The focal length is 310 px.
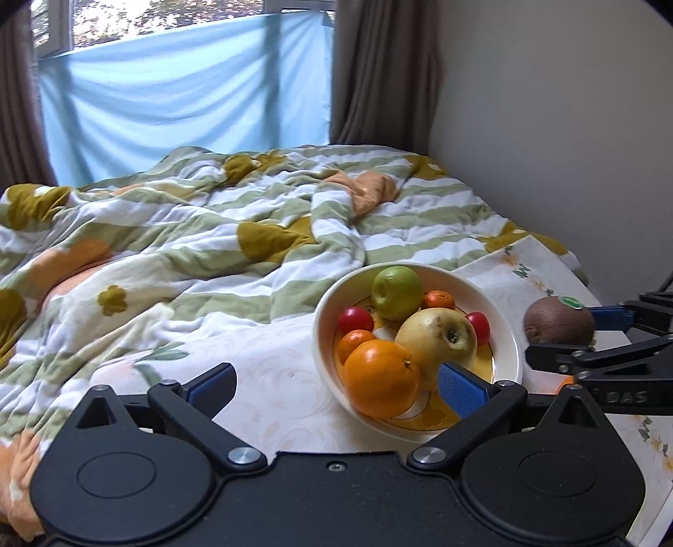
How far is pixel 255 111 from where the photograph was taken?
1163 mm

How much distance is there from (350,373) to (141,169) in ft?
4.52

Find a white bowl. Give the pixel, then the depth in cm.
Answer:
[511, 337], 26.7 cm

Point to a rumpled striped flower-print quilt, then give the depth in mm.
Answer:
(189, 236), 642 mm

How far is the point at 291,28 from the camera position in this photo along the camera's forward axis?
0.94m

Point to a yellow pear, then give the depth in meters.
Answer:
(433, 337), 0.225 meters

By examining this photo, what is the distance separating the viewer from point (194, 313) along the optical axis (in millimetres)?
534

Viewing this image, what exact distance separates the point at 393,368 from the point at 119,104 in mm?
1401

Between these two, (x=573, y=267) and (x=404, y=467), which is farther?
(x=573, y=267)

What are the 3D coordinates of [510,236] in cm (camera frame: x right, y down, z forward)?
(40.4, -13.2, 64.2)

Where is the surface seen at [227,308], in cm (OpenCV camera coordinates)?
(-19.5, 2.6, 54.0)

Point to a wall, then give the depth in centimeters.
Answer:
(568, 126), 61.9 centimeters

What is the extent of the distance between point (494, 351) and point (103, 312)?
636 mm

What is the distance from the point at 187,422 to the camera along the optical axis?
72mm

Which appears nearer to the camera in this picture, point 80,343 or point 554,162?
point 80,343

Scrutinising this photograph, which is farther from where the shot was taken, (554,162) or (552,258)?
(554,162)

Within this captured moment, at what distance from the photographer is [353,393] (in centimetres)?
20.0

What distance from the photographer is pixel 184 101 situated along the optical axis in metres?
1.00

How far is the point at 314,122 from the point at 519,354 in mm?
1391

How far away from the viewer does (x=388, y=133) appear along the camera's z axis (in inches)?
50.69

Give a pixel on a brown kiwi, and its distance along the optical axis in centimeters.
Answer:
(560, 320), 17.0 centimeters

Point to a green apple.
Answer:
[396,293]

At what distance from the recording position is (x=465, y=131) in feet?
3.39
